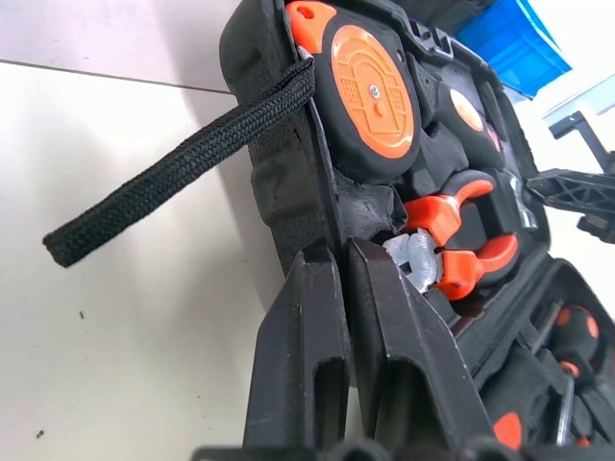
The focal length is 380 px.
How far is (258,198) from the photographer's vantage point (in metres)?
0.116

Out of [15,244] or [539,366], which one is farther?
[539,366]

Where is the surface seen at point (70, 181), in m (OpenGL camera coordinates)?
(-0.064, 0.014, -0.102)

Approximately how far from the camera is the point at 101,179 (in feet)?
0.353

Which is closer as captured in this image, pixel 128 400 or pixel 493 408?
pixel 128 400

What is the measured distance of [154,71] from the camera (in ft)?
0.451

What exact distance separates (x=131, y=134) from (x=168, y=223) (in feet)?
0.103

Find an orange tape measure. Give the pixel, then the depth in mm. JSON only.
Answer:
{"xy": [370, 91], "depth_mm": 123}

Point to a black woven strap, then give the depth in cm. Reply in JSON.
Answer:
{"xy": [184, 177], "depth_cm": 7.2}

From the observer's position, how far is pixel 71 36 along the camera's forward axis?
0.121 m

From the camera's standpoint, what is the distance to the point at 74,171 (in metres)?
0.104

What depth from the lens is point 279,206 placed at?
11.0cm

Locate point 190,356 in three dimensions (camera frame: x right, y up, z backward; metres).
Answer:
(-0.033, -0.035, -0.105)

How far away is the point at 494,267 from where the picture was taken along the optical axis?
0.171 m

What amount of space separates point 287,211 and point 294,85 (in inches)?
1.32

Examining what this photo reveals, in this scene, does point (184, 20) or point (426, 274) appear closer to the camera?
point (426, 274)

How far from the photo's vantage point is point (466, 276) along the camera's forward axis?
5.80 inches

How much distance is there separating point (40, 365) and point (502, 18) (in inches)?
24.73
